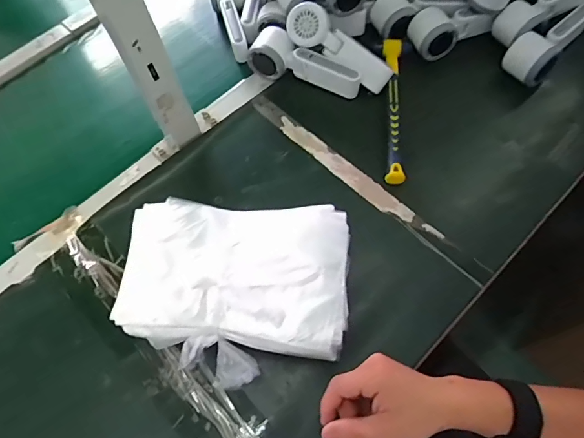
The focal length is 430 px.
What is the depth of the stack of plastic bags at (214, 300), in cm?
47.4
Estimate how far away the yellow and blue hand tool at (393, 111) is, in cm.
60.2
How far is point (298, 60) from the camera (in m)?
0.594
